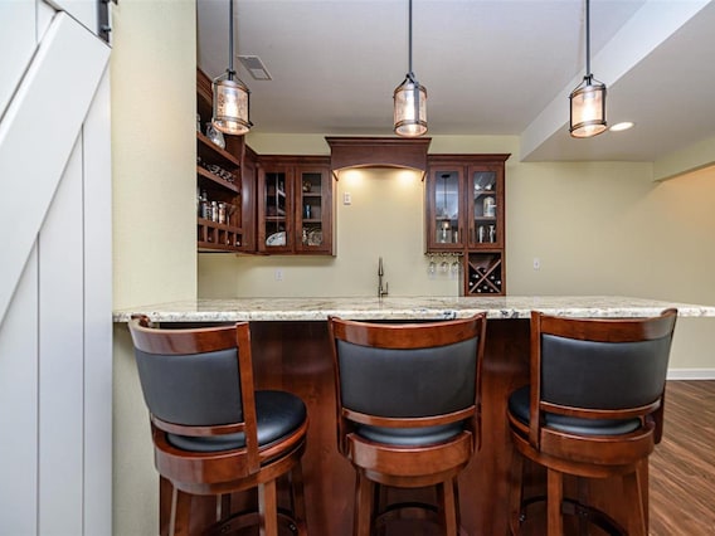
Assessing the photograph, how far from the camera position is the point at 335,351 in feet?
3.03

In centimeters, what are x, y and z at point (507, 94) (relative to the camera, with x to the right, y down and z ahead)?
(123, -141, 268)

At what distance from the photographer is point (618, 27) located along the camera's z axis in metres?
1.88

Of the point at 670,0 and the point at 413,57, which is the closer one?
the point at 670,0

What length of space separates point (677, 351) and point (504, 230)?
94.4 inches

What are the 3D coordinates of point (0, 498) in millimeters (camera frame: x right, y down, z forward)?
(-850, 553, 842)

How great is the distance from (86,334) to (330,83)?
2.29 metres

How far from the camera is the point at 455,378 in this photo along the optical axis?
876 millimetres

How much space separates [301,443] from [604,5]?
8.32 ft

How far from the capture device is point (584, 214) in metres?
3.48

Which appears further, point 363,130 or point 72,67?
point 363,130

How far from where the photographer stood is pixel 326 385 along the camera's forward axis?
1338 mm

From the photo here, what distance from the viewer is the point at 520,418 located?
1.04 metres

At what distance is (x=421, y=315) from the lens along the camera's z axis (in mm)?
1061

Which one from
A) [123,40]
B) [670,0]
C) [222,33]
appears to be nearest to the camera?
[123,40]

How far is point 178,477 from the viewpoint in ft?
2.98

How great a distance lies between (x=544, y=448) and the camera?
0.94 m

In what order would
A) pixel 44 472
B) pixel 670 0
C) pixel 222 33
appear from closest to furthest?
pixel 44 472
pixel 670 0
pixel 222 33

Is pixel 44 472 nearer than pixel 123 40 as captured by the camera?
Yes

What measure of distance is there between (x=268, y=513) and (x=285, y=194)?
280 cm

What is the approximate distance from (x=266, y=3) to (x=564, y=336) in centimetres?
214

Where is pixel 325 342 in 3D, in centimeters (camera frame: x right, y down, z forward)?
(-12, 30, 134)

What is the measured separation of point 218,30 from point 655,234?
14.4 ft
